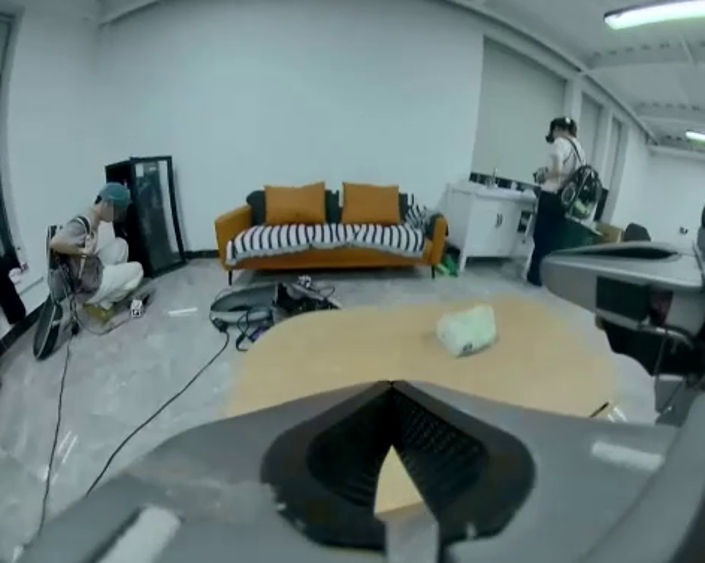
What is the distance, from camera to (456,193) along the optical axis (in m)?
1.848

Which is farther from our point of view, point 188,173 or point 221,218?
point 188,173

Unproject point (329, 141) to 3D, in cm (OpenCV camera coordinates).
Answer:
(-22.5, -119.3, 172.9)

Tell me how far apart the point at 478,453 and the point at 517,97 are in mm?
3048

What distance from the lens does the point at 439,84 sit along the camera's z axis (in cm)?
150.1

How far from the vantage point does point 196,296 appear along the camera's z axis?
1593 millimetres

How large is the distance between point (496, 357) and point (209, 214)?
7.963 ft

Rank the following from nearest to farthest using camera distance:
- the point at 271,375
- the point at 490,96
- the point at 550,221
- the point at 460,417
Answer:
the point at 460,417, the point at 271,375, the point at 550,221, the point at 490,96

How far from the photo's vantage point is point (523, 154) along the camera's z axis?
6.207 ft

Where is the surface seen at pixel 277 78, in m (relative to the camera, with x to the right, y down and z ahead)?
(-0.678, -1.644, 1.432)

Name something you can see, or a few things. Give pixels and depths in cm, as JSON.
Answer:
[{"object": "white cabinet", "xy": [496, 215], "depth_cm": 169.6}]

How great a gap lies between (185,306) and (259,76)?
6.200 feet

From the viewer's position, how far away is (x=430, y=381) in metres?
0.431

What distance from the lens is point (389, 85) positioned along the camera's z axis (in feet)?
4.954

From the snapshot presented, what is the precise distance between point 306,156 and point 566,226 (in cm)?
226.1

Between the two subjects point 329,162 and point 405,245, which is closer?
point 405,245

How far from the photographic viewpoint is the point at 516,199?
5.291ft

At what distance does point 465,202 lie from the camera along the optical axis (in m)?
1.741
